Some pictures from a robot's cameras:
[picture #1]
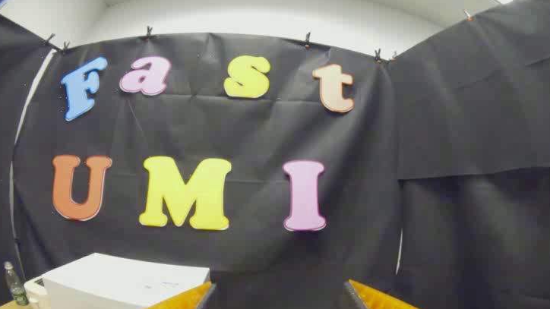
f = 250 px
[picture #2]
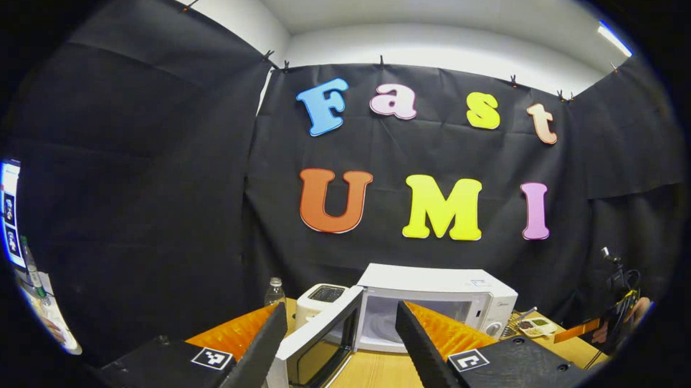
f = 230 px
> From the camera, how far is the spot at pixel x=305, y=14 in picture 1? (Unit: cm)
The depth is 124.4 cm.
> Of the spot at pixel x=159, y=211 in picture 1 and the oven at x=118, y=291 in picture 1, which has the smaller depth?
That's the oven at x=118, y=291 in picture 1.
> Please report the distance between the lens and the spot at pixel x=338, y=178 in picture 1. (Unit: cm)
It's 93.7 cm away.
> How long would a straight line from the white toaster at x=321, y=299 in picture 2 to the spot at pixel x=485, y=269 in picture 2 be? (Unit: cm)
Just about 66.5 cm.
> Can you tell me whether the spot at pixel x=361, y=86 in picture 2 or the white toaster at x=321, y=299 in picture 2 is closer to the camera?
It looks like the white toaster at x=321, y=299 in picture 2 is nearer.
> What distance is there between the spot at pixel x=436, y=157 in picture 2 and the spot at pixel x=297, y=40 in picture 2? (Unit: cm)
roughly 152.5 cm
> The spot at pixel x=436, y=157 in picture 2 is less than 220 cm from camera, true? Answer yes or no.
Yes.
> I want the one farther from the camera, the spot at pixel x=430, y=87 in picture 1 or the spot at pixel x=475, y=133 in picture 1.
The more distant is the spot at pixel x=430, y=87 in picture 1.
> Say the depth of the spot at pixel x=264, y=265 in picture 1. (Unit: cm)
I'd estimate 82.8 cm.
